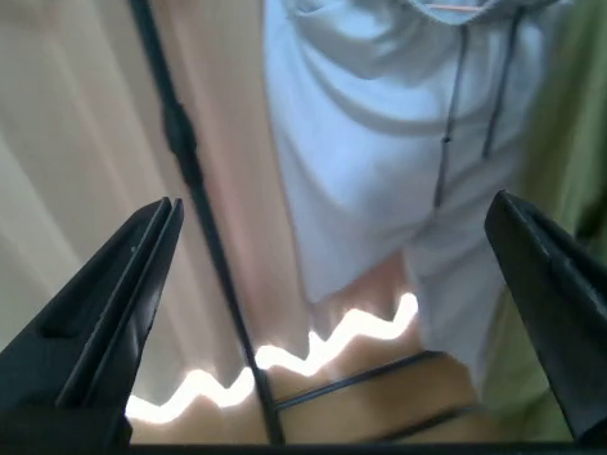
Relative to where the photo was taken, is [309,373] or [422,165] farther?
[309,373]

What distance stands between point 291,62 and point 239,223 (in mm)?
376

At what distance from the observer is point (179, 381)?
3.643 feet

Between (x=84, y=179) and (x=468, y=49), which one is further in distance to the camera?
(x=84, y=179)

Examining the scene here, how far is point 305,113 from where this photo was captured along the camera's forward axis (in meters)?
0.594

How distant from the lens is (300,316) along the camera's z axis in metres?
1.043

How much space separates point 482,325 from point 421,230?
22.8 centimetres

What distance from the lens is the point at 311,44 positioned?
0.550 m

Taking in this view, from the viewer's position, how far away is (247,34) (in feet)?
1.906

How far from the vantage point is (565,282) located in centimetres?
11.5

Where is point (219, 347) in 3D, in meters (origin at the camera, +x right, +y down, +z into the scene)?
(-0.202, 0.285, 0.998)

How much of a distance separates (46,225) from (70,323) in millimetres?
656

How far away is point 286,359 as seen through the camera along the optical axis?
1.169 meters

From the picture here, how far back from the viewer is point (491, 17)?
0.397m

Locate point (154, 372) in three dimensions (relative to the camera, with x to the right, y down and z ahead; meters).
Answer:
(-0.363, 0.352, 1.020)

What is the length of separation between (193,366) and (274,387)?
221 mm

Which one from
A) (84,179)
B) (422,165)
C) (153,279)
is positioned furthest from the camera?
(84,179)

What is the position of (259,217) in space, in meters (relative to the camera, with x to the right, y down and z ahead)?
(-0.090, -0.019, 0.837)

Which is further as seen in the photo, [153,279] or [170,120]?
[170,120]

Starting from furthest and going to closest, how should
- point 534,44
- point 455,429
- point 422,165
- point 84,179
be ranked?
point 455,429 → point 84,179 → point 422,165 → point 534,44

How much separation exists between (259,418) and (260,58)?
0.848 m

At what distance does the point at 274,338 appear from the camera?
1.149m
